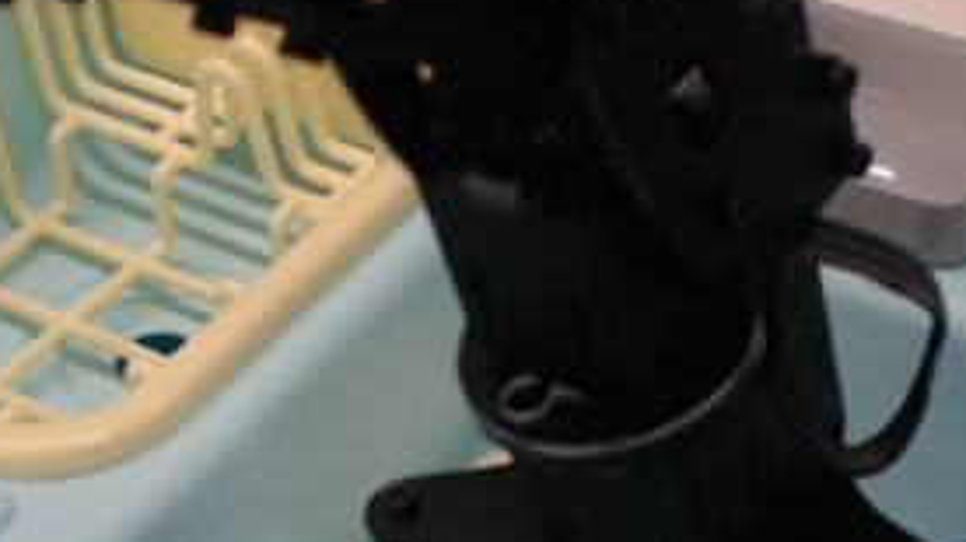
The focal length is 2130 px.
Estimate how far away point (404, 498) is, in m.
0.326
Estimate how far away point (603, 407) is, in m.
0.263
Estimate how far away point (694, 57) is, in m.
0.235
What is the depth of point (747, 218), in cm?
25.0
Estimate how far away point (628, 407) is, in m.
0.261
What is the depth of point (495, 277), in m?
0.258
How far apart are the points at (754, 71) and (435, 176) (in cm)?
3.9
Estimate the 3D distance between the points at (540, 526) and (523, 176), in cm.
6.4
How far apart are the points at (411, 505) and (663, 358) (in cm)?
7.6
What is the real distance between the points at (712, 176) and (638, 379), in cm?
2.9
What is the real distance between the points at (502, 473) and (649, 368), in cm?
7.1
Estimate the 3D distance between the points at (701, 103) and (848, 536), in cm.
7.6
